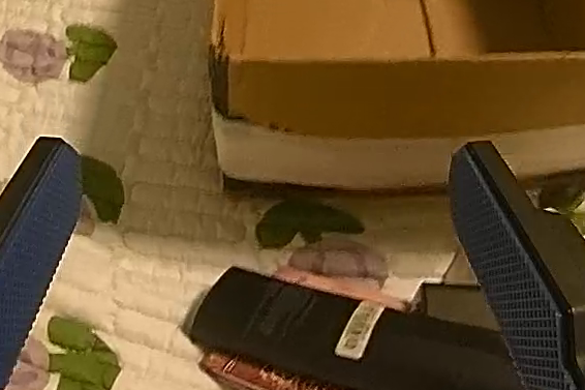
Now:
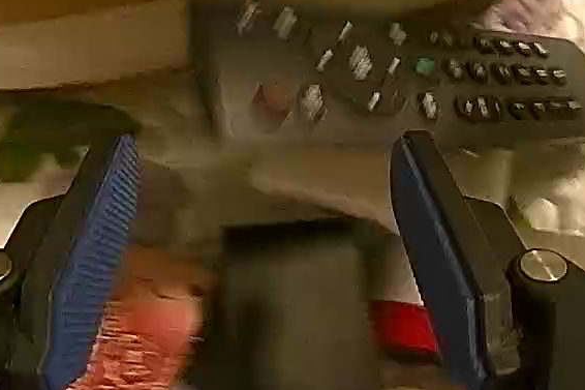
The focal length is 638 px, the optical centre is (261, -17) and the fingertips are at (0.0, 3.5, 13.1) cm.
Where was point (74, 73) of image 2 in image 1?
[345, 180]
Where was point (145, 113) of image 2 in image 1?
[366, 219]
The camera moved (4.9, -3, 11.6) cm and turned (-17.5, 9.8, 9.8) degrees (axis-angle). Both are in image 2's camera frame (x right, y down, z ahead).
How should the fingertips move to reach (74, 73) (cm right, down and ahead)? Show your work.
Match in image 1: (345, 180)
Lens distortion: too large to triangulate
Estimated depth ≈ 17.9 cm
Right of the camera ≈ -5.4 cm
Down from the camera ≈ 2.6 cm
Offset = (right, down, depth) - fingertips = (-5.4, 2.6, 17.9) - (0.0, 3.5, 13.1) = (-5.4, -0.9, 4.8) cm
Between the fingers? no
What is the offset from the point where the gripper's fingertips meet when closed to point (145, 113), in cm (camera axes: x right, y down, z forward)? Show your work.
Match in image 1: (366, 219)
Lens distortion: too large to triangulate
Estimated depth ≈ 21.3 cm
Right of the camera = (x - centre x) · depth / focal length = (145 - 261) · 21.3 / 638 = -3.9 cm
Down from the camera = (y - centre y) · depth / focal length = (113 - (-17)) · 21.3 / 638 = 4.3 cm
Offset = (right, down, depth) - fingertips = (-3.9, 4.3, 21.3) - (0.0, 3.5, 13.1) = (-3.9, 0.8, 8.2) cm
Between the fingers? no
